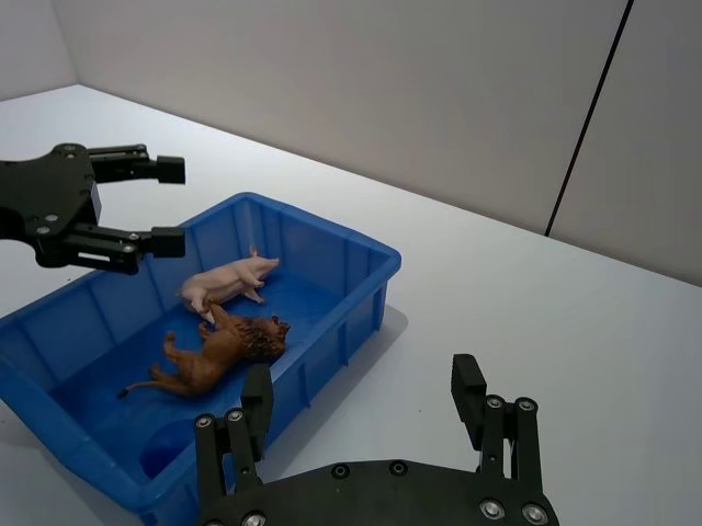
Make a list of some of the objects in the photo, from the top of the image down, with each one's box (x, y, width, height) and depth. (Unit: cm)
blue plastic bin: [0, 193, 400, 333]; 31.2 cm
pink pig figurine: [180, 247, 100, 77]; 36.8 cm
brown lion figurine: [117, 304, 173, 94]; 31.8 cm

